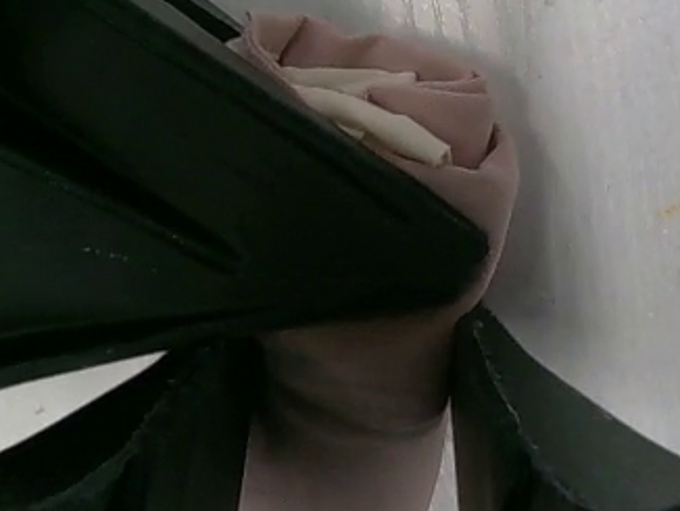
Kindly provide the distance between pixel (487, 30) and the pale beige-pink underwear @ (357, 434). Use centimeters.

About 7.1 cm.

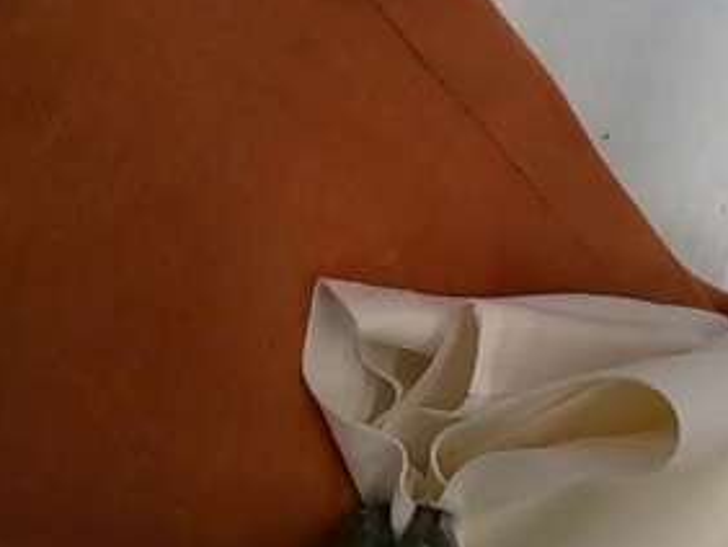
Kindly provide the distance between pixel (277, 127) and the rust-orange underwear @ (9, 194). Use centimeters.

About 3.3 cm.

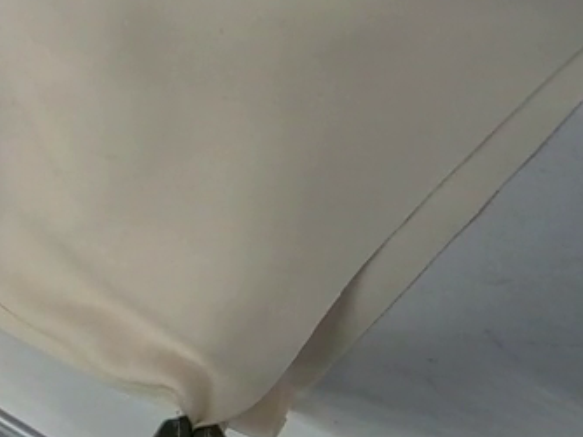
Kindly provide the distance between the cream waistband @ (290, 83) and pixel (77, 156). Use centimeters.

About 4.7 cm.

